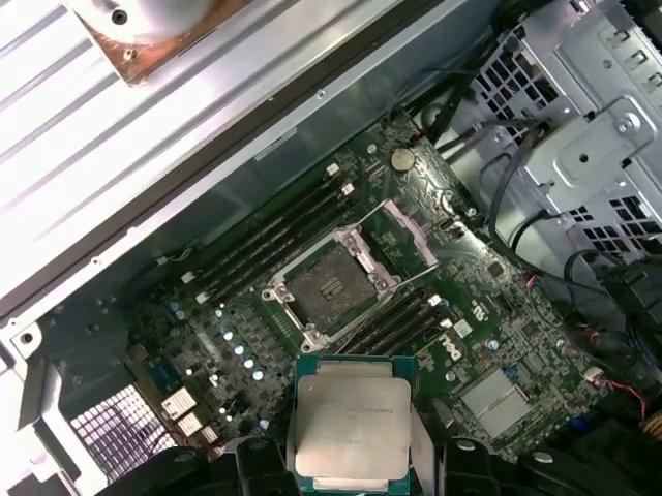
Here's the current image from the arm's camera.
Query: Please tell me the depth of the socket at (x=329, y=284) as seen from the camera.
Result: 0.345 m.
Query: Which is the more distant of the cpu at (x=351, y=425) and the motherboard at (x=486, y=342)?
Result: The motherboard.
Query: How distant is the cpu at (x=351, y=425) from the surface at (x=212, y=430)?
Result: 0.220 m.
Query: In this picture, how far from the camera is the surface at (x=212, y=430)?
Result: 0.329 m.
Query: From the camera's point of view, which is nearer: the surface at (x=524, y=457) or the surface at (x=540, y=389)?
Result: The surface at (x=524, y=457).
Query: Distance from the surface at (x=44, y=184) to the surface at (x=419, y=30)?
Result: 0.349 m.
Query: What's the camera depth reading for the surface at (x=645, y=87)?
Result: 0.270 m.
